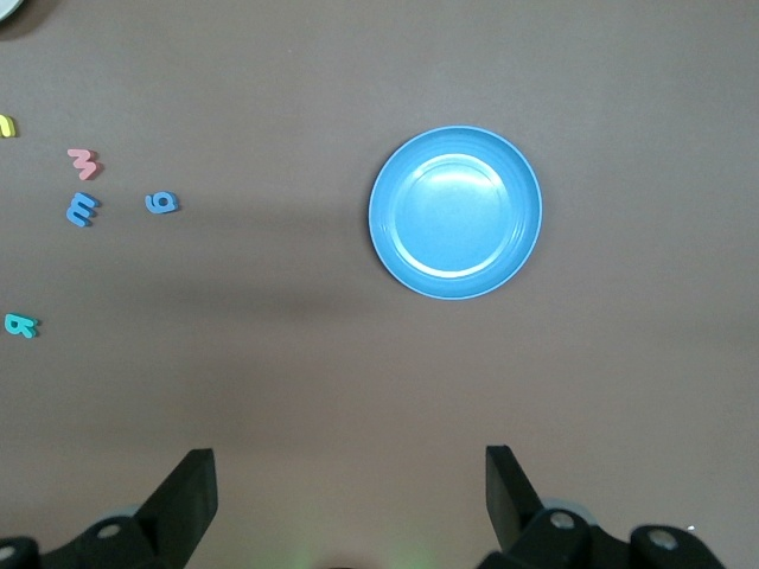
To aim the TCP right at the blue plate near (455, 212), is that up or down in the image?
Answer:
Shift up.
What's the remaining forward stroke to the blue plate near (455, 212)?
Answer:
390 mm forward.
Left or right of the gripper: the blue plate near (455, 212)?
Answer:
Should be right.
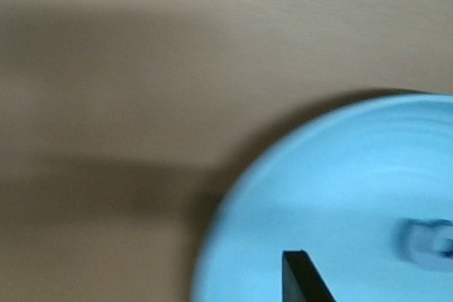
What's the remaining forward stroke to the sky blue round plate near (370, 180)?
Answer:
69 mm forward.
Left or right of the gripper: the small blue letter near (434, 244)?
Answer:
Should be right.
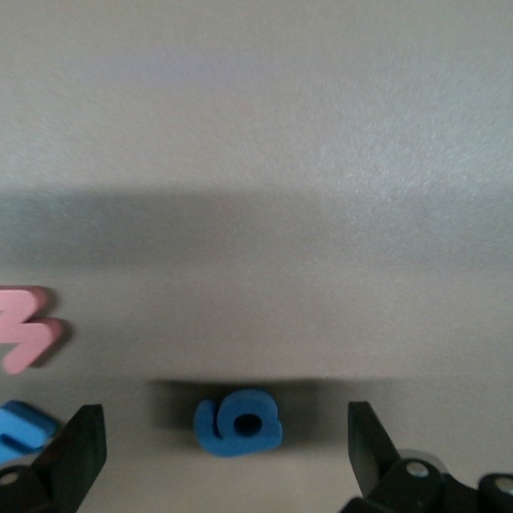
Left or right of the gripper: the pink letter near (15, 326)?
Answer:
Should be left.
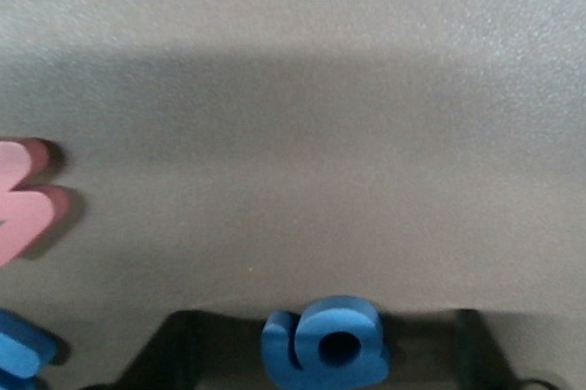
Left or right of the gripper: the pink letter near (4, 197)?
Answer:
Should be left.
